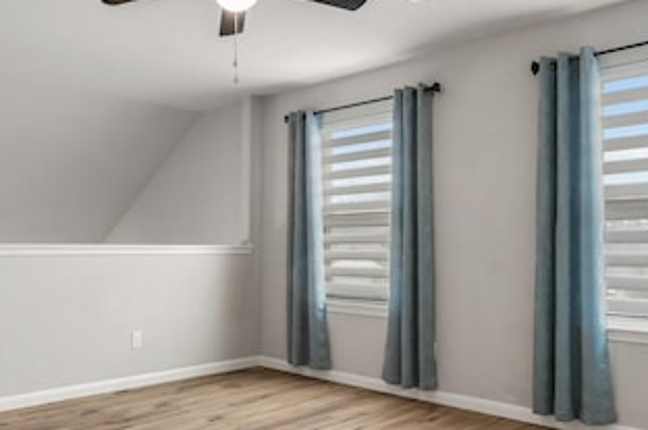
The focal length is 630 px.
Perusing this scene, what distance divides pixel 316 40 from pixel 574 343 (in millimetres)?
2354

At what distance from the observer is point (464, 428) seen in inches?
150

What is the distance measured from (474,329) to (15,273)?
3000 mm

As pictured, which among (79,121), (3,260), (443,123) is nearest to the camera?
(3,260)

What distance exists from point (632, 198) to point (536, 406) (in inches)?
50.1

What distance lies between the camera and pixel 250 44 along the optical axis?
13.7 ft

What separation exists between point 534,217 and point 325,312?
1.74 m

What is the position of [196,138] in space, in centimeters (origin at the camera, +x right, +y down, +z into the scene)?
(-130, -77, 628)

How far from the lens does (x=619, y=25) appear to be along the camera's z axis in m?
3.84

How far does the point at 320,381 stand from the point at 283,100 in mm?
2370

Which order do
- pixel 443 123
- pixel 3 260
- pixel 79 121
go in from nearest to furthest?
pixel 3 260 → pixel 443 123 → pixel 79 121

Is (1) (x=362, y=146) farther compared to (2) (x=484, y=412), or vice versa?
(1) (x=362, y=146)

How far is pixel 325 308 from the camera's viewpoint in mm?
5060

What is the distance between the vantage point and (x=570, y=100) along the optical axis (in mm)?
3873

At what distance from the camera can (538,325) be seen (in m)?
3.88

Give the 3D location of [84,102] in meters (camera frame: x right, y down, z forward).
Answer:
(-2.10, -0.98, 5.32)

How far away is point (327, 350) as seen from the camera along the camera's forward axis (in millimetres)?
4996

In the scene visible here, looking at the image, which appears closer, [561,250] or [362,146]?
[561,250]

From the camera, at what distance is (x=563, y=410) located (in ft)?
12.4

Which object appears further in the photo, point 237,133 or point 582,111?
point 237,133

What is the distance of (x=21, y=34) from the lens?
3747mm

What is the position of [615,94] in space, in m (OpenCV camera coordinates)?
(1.55, -0.65, 3.84)

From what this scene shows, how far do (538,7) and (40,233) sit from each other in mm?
5113
